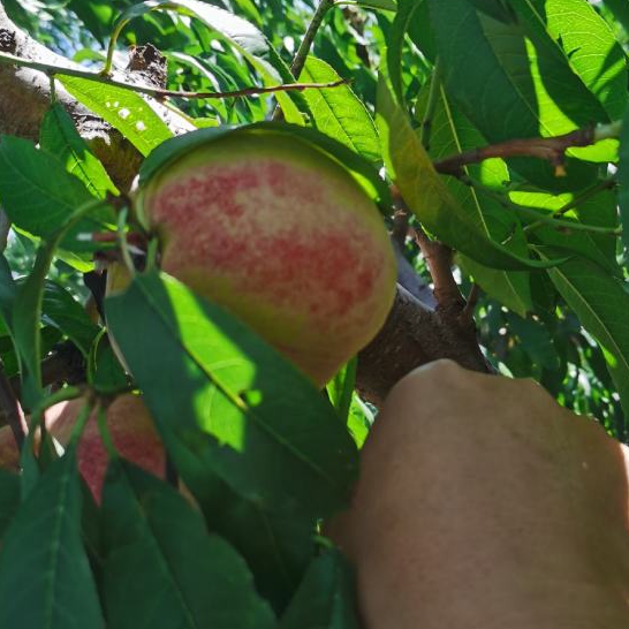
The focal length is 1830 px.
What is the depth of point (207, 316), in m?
0.501
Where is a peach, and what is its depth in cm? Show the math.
Position in the image: (277, 244)
Opposite edges: (171, 164), (380, 327)
Size in pixels = sqrt((380 - 171)**2 + (327 - 164)**2) = 265 px
True size ~ 7.9 cm
Depth = focal length * true size / size in pixels = 1830 * 7.9 / 265 = 54.6 cm
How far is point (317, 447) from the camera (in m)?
0.505
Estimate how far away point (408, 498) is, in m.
0.529
